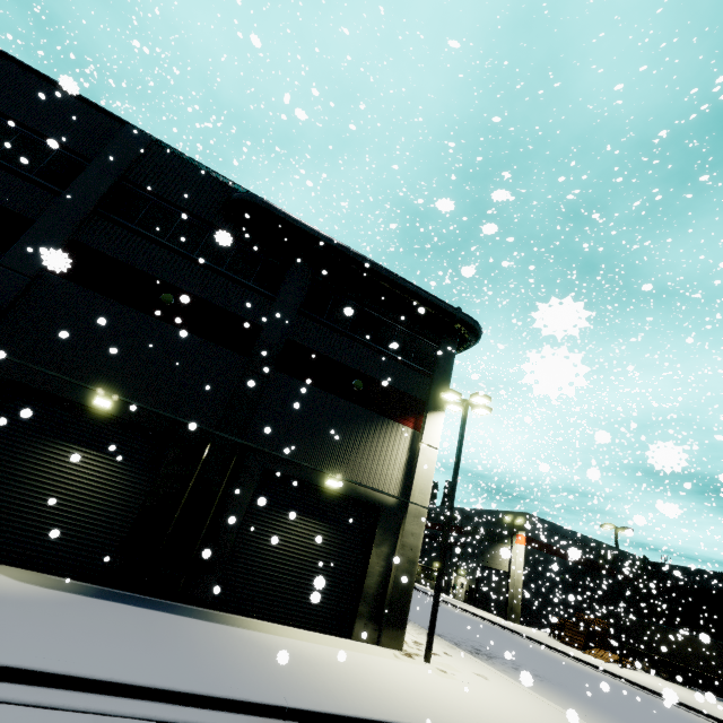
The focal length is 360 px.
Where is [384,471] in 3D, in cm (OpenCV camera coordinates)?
(95, 452, 1484)

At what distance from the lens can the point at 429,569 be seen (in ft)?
170

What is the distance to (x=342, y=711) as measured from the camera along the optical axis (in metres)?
7.03

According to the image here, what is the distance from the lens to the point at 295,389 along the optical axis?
562 inches

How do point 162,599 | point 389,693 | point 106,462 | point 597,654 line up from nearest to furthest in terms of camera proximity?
point 389,693, point 162,599, point 106,462, point 597,654

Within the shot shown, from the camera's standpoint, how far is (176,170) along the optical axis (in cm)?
1492

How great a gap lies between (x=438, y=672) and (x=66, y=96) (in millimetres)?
24577

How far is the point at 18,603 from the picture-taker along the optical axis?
7449 millimetres

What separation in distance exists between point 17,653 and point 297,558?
26.7 ft

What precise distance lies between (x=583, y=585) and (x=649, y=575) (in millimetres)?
12243

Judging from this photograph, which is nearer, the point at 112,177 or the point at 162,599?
the point at 162,599

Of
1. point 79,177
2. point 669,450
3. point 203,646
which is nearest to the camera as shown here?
point 669,450

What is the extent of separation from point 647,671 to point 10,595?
4203 centimetres

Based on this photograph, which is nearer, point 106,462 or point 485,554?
point 106,462

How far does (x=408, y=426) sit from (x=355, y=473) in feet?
10.7

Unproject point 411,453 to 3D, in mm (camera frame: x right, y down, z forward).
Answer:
(2175, 3983, 15641)

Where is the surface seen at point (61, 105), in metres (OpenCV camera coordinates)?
(-11.36, -9.69, 13.70)

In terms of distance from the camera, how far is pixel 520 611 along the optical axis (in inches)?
1460

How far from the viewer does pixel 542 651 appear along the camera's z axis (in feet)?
83.4

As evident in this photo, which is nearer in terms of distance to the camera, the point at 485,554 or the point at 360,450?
the point at 360,450

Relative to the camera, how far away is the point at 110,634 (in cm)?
733

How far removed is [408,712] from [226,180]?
1859cm

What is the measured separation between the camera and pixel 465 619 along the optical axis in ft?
98.3
